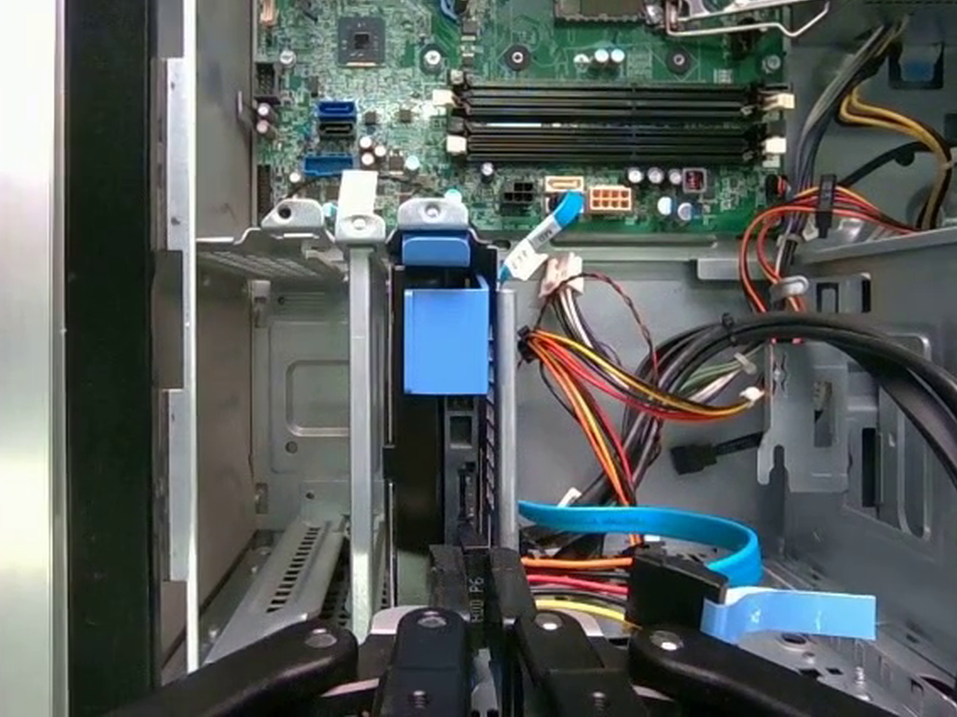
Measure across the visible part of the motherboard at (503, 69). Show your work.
Actual span ≈ 24.0 cm
Edges: (256, 69), (782, 69)
Span in the image = 782 − 256 = 526 px
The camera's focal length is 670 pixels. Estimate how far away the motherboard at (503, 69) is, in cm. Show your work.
Distance = focal length × actual span ÷ span in the image = 670 × 24.0 ÷ 526 = 30.6 cm
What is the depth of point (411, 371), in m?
0.163
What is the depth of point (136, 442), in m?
0.147
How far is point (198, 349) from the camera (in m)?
0.238
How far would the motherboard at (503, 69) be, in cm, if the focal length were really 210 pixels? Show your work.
Distance = focal length × actual span ÷ span in the image = 210 × 24.0 ÷ 526 = 9.6 cm
